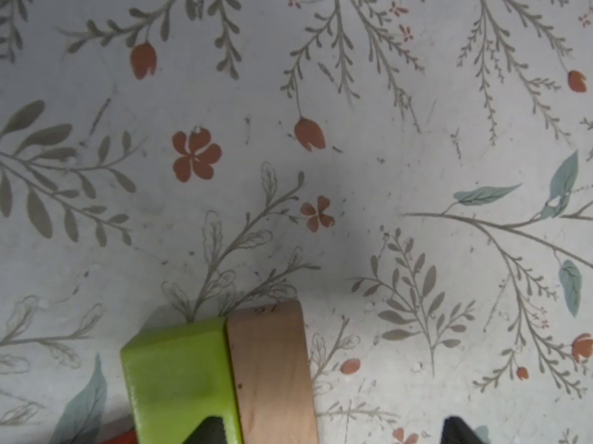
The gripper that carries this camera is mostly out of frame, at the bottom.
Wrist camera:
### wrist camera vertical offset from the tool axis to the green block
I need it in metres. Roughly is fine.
Up by 0.01 m.

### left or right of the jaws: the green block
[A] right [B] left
[B] left

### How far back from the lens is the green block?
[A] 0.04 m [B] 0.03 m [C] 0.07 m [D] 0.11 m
[D] 0.11 m

